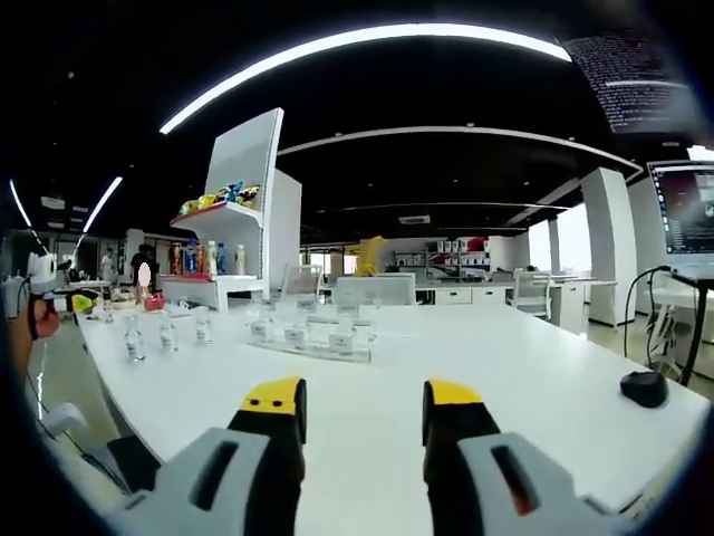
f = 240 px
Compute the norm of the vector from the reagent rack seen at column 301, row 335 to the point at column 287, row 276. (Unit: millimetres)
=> 1805mm
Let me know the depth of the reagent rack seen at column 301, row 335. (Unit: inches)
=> 19.3in
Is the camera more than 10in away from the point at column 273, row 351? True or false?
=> True
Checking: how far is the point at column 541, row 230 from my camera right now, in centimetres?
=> 491.9cm
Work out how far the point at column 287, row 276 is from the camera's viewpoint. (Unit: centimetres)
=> 218.6cm
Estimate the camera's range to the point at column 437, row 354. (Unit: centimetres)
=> 47.1cm
